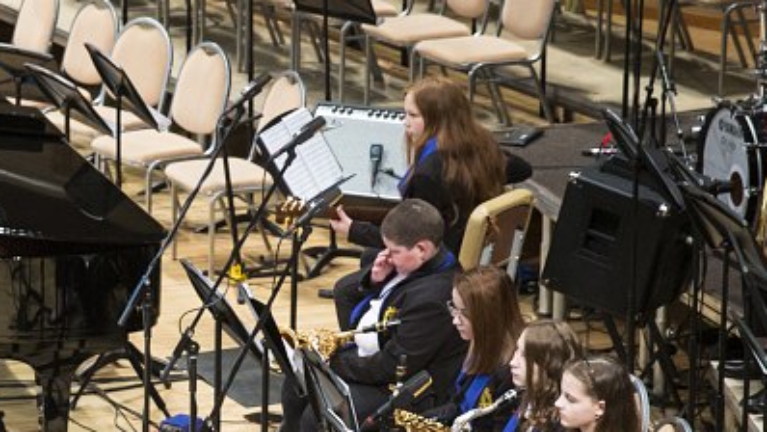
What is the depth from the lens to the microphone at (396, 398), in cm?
700.4
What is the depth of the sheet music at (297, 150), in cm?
821.9
